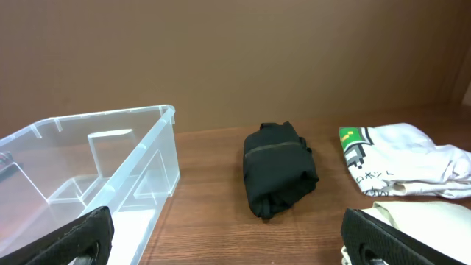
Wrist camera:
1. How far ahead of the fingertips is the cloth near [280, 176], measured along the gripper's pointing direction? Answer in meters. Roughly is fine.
0.19 m along the approach axis.
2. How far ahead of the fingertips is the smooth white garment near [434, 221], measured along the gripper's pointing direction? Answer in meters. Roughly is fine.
0.10 m along the approach axis.
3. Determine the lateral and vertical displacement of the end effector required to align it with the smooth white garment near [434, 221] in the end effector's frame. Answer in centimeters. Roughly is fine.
The sideways and vertical offset from the gripper's axis to the smooth white garment near [434, 221] is 19 cm right and 10 cm down.
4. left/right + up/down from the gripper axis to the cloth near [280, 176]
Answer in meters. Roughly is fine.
In the gripper frame, pointing the fingers straight at the cloth near [280, 176] calls for a shift of 0.06 m right and 0.12 m down.
